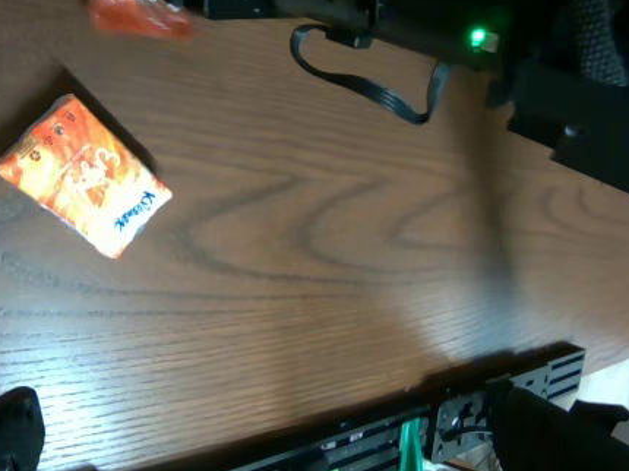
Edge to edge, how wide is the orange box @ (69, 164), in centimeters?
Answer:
approx. 4.8cm
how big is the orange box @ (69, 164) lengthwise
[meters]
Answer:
approx. 0.073m
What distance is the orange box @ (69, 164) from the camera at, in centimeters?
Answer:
approx. 23.2cm
